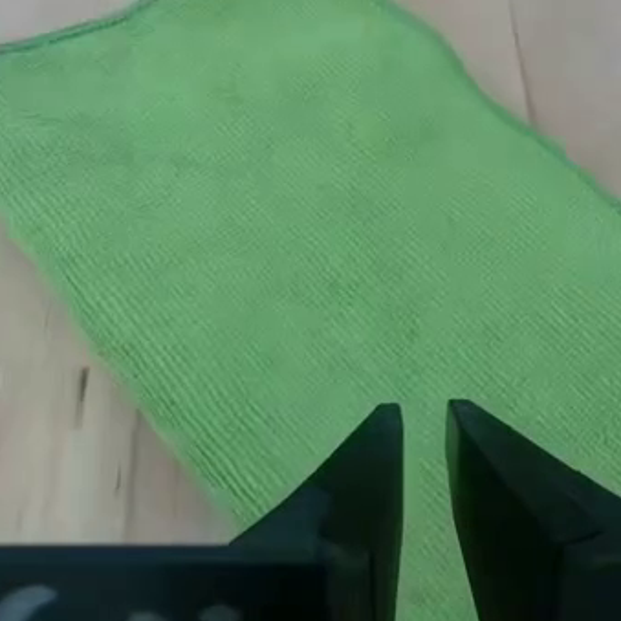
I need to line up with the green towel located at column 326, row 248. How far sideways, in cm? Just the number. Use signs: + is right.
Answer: -2.2
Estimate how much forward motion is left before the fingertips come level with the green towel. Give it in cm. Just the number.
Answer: 7.9
